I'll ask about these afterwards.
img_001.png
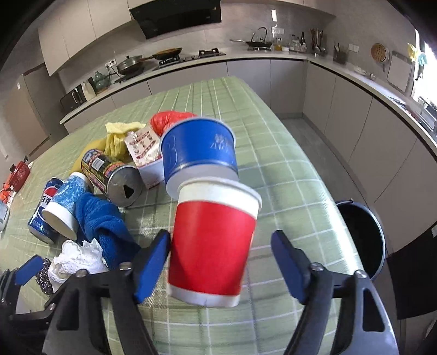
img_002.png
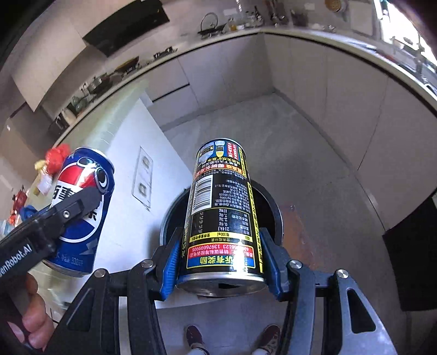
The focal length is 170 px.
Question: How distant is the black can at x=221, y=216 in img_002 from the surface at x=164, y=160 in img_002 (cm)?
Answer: 60.8 centimeters

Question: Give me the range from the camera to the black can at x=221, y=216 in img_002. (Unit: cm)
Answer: 9.1 centimeters

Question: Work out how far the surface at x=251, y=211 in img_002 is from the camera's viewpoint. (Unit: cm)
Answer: 10.2 centimeters

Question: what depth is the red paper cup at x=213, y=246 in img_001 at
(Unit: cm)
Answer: 9.4 centimeters

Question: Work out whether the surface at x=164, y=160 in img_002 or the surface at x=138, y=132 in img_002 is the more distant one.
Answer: the surface at x=164, y=160 in img_002

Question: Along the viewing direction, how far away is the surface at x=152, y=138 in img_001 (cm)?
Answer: 22.1 centimeters

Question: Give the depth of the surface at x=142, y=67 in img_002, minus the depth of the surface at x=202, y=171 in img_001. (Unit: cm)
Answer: 111.5 centimeters

